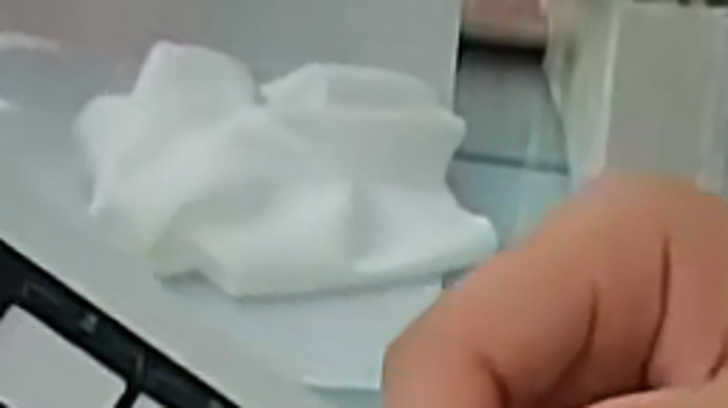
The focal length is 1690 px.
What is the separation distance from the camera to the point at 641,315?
0.245 meters

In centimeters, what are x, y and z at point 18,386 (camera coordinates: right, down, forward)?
(-4.4, 2.3, 21.5)

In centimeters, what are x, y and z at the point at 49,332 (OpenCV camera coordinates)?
(-4.0, 1.6, 21.1)

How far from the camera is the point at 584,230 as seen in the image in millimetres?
245

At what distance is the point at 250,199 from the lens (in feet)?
1.459

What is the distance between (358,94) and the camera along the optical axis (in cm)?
49.3

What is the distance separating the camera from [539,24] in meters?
0.580

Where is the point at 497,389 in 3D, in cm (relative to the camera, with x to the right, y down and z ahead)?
(1.9, 2.6, 23.6)

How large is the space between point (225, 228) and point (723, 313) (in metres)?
0.207

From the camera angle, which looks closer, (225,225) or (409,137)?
(225,225)

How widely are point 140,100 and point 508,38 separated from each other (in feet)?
0.525

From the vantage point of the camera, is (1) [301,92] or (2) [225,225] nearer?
(2) [225,225]

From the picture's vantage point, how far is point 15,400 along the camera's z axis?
0.707 feet

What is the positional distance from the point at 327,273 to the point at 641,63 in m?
0.103

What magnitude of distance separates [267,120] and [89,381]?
0.269 meters

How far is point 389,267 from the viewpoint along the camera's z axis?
0.453 meters

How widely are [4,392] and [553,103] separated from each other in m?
0.367

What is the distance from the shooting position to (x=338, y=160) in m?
0.472

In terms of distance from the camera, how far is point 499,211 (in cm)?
51.7
